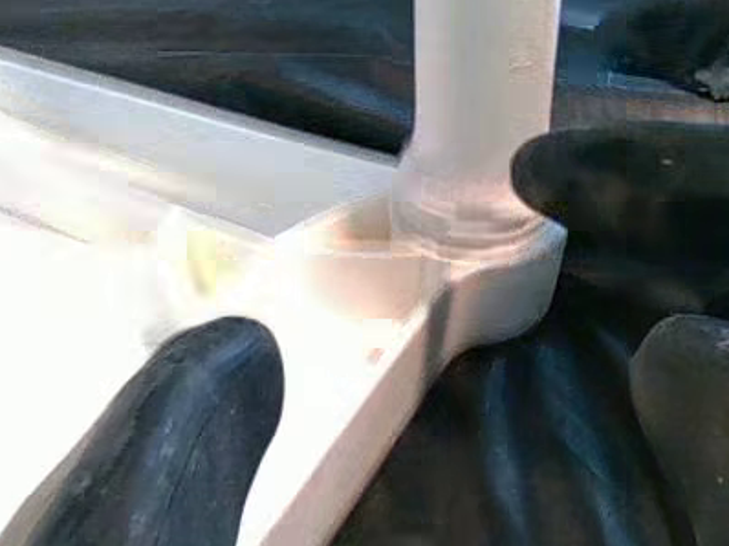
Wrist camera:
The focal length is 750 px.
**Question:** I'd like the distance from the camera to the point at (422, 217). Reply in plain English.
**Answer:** From the lens, the point at (422, 217) is about 0.196 m away.

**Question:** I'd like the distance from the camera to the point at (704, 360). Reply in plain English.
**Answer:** From the lens, the point at (704, 360) is about 0.084 m away.

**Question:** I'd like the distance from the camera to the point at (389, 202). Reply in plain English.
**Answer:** From the lens, the point at (389, 202) is about 0.206 m away.

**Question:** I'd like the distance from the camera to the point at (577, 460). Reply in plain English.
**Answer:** From the lens, the point at (577, 460) is about 0.177 m away.

